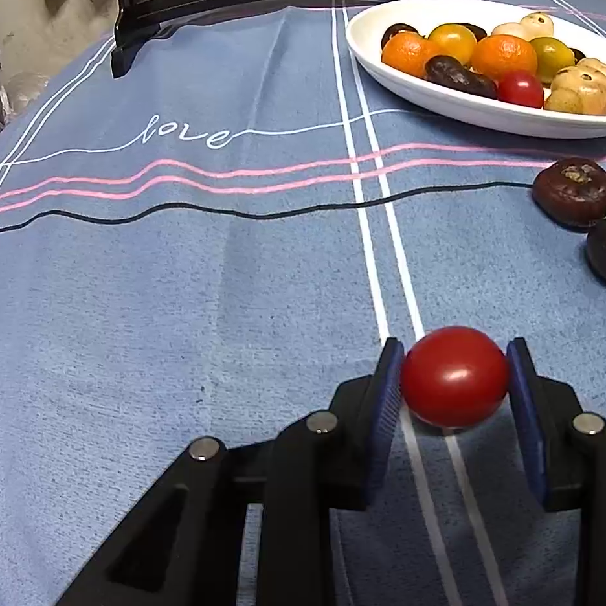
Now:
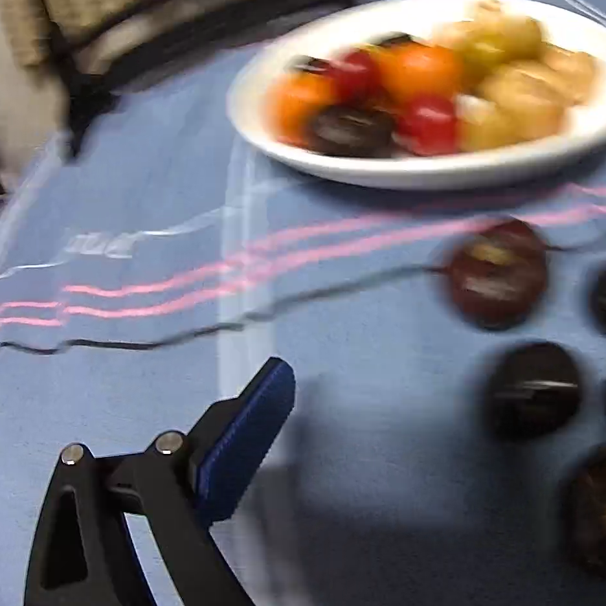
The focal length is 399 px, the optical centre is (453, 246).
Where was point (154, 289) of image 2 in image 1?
[268, 172]
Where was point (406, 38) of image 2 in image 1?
[478, 28]
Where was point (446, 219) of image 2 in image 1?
[529, 159]
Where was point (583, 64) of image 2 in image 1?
out of view
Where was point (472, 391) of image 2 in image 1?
[566, 261]
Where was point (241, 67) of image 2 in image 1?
[312, 23]
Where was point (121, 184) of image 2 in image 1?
[202, 93]
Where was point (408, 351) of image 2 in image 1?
[518, 233]
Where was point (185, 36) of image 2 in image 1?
out of view
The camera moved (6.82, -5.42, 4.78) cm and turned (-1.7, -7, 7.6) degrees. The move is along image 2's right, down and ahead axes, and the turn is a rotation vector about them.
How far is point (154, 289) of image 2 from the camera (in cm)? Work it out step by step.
In image 1: (268, 172)
Lens distortion: too large to triangulate
Depth ≈ 15.4 cm
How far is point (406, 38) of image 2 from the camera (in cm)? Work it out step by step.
In image 1: (478, 28)
Lens distortion: too large to triangulate
Depth ≈ 25.3 cm
